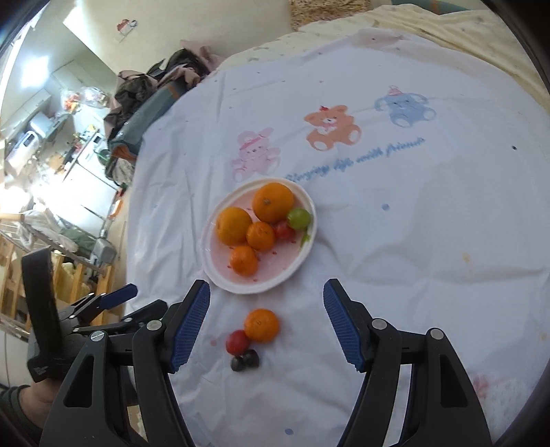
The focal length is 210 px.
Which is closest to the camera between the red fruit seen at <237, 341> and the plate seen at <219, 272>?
the red fruit
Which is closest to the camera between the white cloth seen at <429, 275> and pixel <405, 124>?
the white cloth seen at <429, 275>
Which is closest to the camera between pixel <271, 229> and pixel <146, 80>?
pixel <271, 229>
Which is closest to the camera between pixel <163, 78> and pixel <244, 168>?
pixel <244, 168>
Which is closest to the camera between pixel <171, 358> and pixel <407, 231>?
pixel <171, 358>
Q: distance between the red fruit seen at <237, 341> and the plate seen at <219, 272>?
11.6 centimeters
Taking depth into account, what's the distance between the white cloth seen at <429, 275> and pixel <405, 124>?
25.9 centimeters
